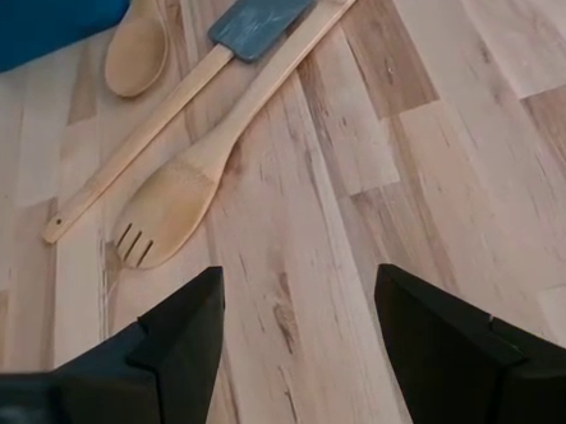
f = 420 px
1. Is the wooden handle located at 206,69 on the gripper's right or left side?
To center on the wooden handle located at 206,69, the arm must translate left.
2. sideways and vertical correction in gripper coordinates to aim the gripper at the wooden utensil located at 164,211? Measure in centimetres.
To center the wooden utensil located at 164,211 on the tool axis, the gripper moves 9 cm to the left and 5 cm down.
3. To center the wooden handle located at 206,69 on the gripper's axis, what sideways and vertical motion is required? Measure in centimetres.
The in-plane displacement from the gripper axis to the wooden handle located at 206,69 amounts to 6 cm to the left and 4 cm up.
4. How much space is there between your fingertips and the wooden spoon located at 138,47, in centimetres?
Measured at the fingertips, my distance to the wooden spoon located at 138,47 is 35 cm.
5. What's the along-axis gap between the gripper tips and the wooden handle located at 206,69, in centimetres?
Counting only the direction the gripper points, the wooden handle located at 206,69 is ahead of the jaw tips by 27 cm.
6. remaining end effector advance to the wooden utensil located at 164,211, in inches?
The forward distance from the fingertips along the tool axis to the wooden utensil located at 164,211 is 7 in.
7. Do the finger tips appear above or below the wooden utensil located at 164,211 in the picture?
The finger tips appear below the wooden utensil located at 164,211 in the picture.
